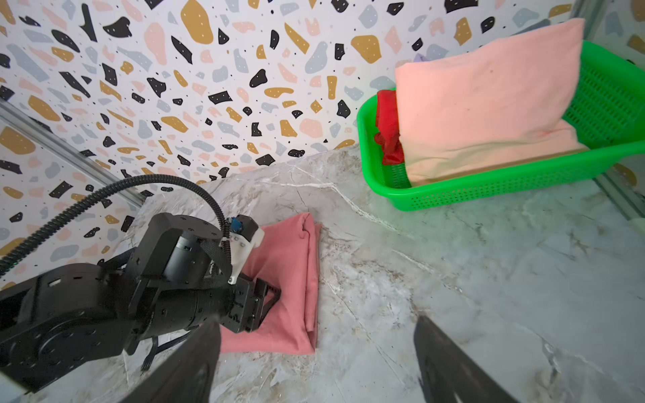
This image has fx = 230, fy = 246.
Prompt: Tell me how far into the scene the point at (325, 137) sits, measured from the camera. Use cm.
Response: Roughly 58.9cm from the viewpoint.

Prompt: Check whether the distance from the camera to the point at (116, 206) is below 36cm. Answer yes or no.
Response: no

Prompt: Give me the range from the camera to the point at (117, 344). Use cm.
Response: Depth: 20.5cm.

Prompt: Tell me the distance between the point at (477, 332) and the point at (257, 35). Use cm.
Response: Approximately 56.6cm.

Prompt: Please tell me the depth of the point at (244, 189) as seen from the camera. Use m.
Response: Around 0.622m.

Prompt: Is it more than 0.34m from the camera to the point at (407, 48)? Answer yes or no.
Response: yes

